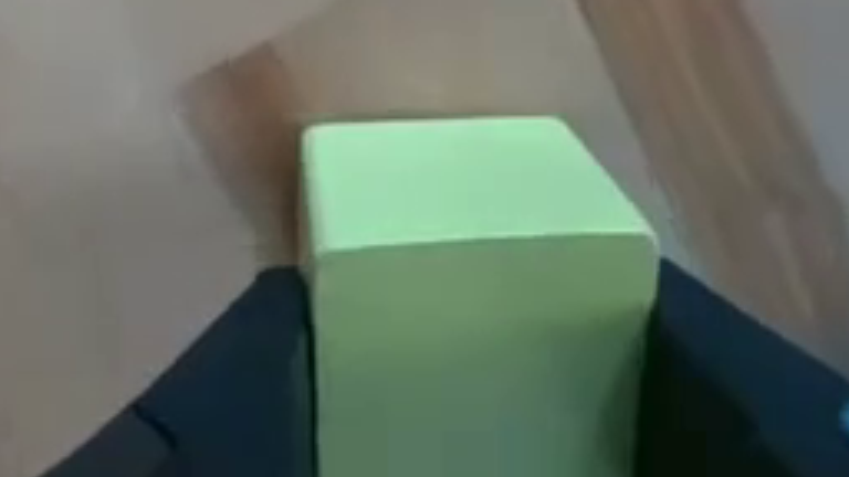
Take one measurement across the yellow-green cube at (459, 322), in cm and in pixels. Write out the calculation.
True span ≈ 2.9 cm
Opposite edges: (315, 328), (646, 316)
Apparent span = √((646 - 315)² + (328 - 316)²) = 331 px
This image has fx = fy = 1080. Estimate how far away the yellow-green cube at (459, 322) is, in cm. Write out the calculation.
Distance from the camera = focal length · true span / apparent span = 1080 · 2.9 / 331 = 9.5 cm
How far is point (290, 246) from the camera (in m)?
0.126
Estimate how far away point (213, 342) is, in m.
0.088
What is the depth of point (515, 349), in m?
0.093
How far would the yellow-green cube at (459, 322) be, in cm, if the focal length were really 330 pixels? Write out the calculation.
Distance from the camera = focal length · true span / apparent span = 330 · 2.9 / 331 = 2.9 cm
